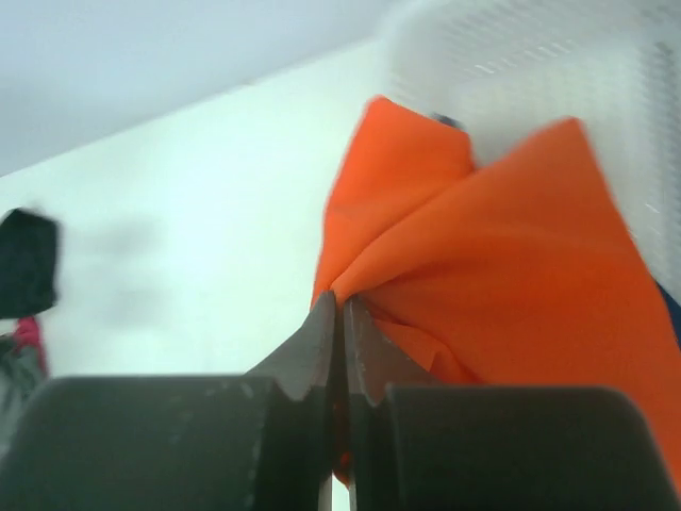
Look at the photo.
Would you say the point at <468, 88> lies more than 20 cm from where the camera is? Yes
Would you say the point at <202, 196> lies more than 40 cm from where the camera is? Yes
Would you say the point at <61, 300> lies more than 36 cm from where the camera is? Yes
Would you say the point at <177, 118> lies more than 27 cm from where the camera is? Yes
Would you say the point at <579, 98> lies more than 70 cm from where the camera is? No
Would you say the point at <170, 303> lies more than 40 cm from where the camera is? Yes
